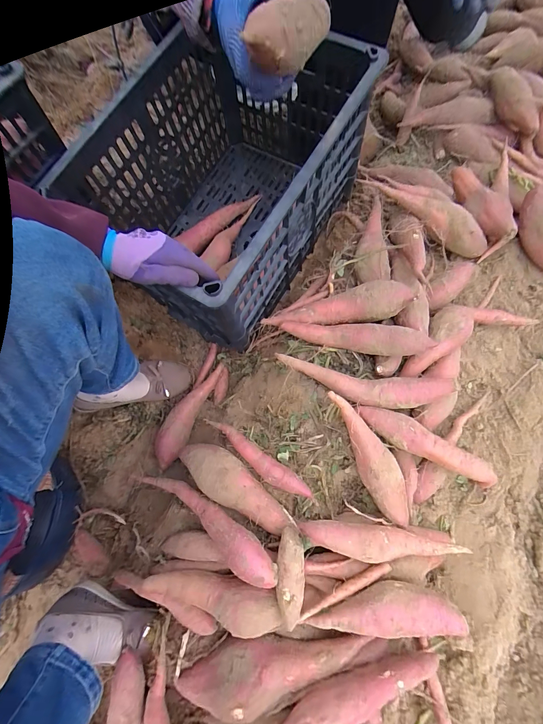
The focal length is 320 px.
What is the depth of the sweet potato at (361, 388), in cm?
50.2
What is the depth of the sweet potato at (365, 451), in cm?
47.2
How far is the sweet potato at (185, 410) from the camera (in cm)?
62.5
